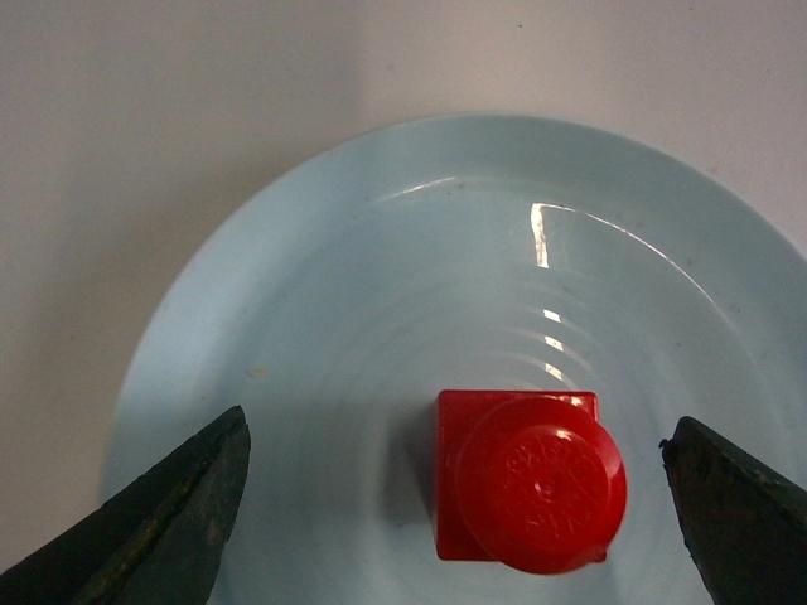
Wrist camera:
**Please estimate the fingertips' distance from the red block. (Unit: centimetres) Round it.**
about 3 cm

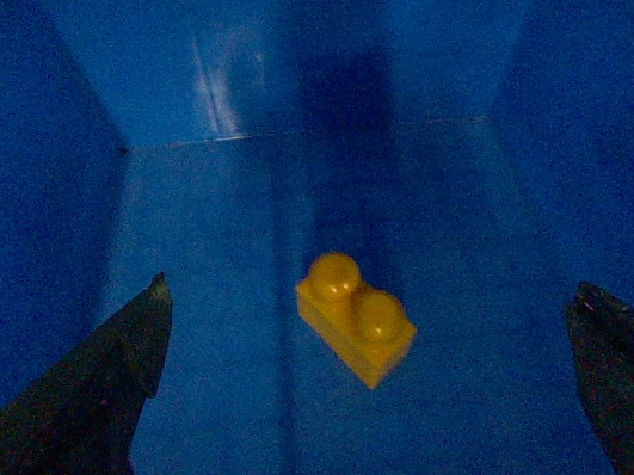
**Please estimate the fingertips' distance from the yellow block. (Unit: centimetres) Round it.**
about 14 cm

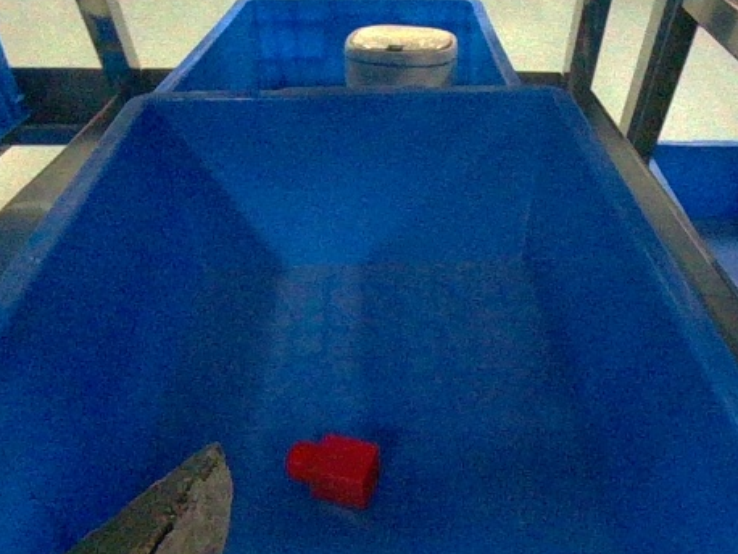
**Please estimate the fingertips' distance from the red block. (Unit: centimetres) Round it.**
about 32 cm

